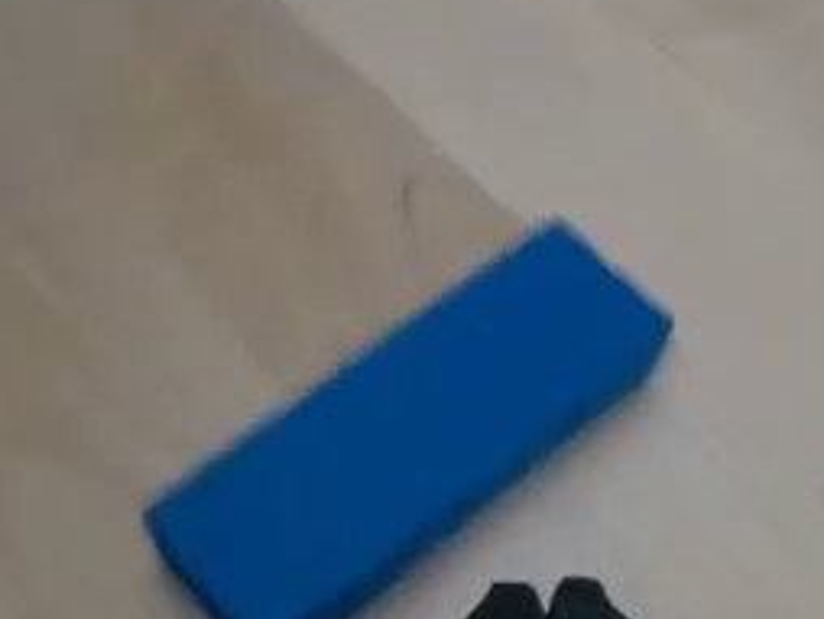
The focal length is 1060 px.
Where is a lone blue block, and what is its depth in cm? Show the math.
Location: (413, 445)
Endpoints: (199, 601), (615, 269)
Size in pixels = sqrt((615 - 199)^2 + (601 - 269)^2) = 532 px
Real size: about 7.2 cm
Distance from the camera = focal length * real size / size in pixels = 1060 * 7.2 / 532 = 14.3 cm
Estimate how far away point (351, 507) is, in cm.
13.0
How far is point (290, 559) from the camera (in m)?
0.127
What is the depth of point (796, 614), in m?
0.142
